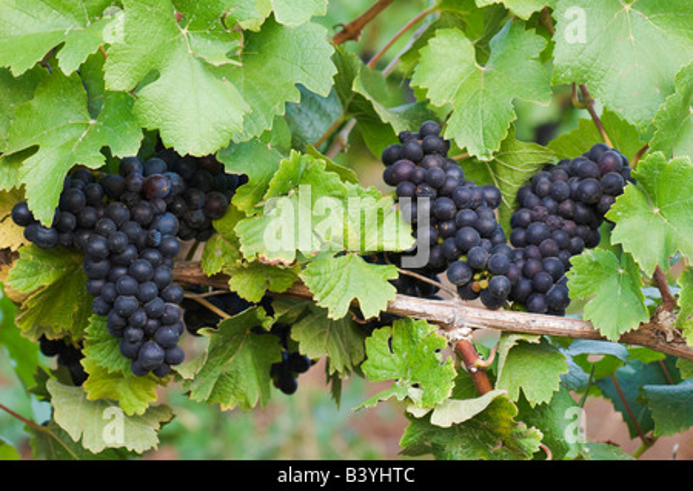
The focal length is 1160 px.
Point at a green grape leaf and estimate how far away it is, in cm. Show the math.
Location: (475, 436)
Opposite edges: (399, 442), (539, 431)
Apparent size = sqrt((539 - 399)**2 + (442 - 431)**2) = 140 px
Physical size ~ 8.9 cm
Depth = focal length * physical size / apparent size = 1160 * 8.9 / 140 = 73.7 cm
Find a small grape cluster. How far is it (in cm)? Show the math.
Location: (137, 243)
Opposite edges: (131, 370), (140, 159)
Apparent size = sqrt((140 - 131)**2 + (370 - 159)**2) = 211 px
Physical size ~ 13.0 cm
Depth = focal length * physical size / apparent size = 1160 * 13.0 / 211 = 71.5 cm
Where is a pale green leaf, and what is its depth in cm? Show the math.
Location: (482, 83)
Opposite edges: (436, 105), (544, 45)
Apparent size = sqrt((544 - 436)**2 + (105 - 45)**2) = 124 px
Physical size ~ 8.0 cm
Depth = focal length * physical size / apparent size = 1160 * 8.0 / 124 = 74.8 cm
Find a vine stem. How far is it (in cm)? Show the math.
Location: (593, 113)
Opposite edges: (581, 83), (612, 146)
Apparent size = sqrt((612 - 581)**2 + (146 - 83)**2) = 70 px
Physical size ~ 4.8 cm
Depth = focal length * physical size / apparent size = 1160 * 4.8 / 70 = 79.5 cm
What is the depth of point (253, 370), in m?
0.779
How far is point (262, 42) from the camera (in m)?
0.727
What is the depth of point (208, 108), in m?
0.686
